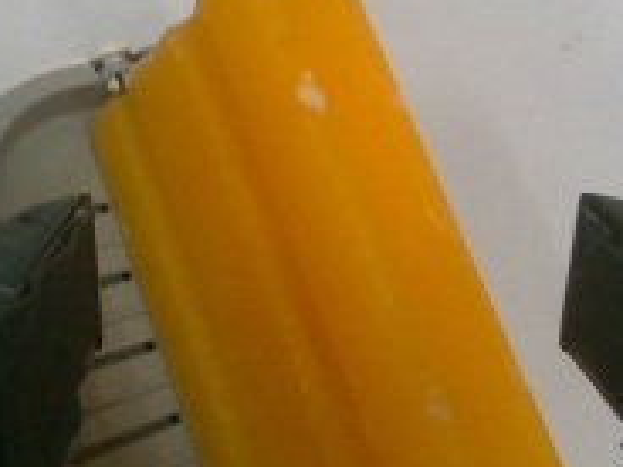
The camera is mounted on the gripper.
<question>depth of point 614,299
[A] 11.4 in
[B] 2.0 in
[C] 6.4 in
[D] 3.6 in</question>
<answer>[D]</answer>
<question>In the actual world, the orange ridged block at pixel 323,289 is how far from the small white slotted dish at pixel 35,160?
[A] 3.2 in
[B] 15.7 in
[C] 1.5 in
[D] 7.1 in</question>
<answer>[A]</answer>
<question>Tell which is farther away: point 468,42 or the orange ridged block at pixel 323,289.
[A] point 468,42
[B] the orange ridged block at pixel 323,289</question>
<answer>[A]</answer>
